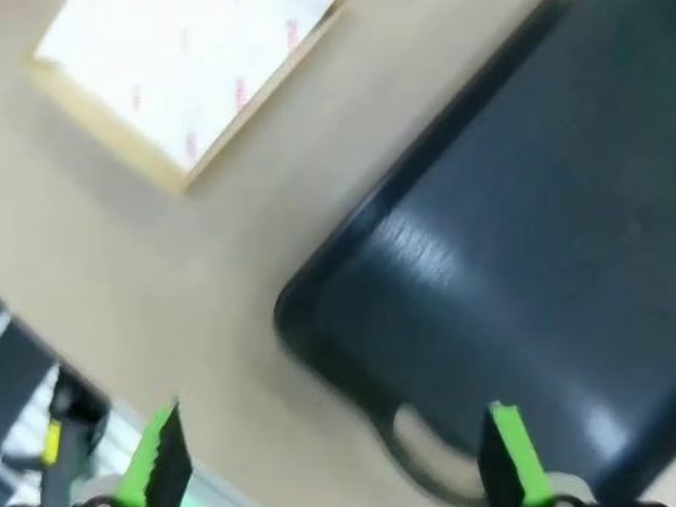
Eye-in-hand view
(1) depth of the point at column 199, row 259
[a] 310 millimetres
[b] 66 millimetres
[c] 143 millimetres
Solution: a
(2) Kindly provide the distance between the point at column 320, row 78 and the point at column 425, row 133.
[a] 68 millimetres
[b] 132 millimetres
Solution: a
(3) Depth to the point at column 320, row 78, please.
[a] 428 millimetres
[b] 299 millimetres
Solution: b
(4) How far does the camera sit from the point at column 346, row 474?
[a] 335 millimetres
[b] 510 millimetres
Solution: a
(5) How far off is the point at column 425, row 133 from whoever took this picture?
[a] 610 millimetres
[b] 286 millimetres
Solution: b
(6) What distance is the point at column 488, row 87 from the camera at?
[a] 603 millimetres
[b] 293 millimetres
[c] 421 millimetres
Solution: b
(7) the depth at the point at column 625, row 235?
[a] 904 millimetres
[b] 313 millimetres
[c] 532 millimetres
Solution: b
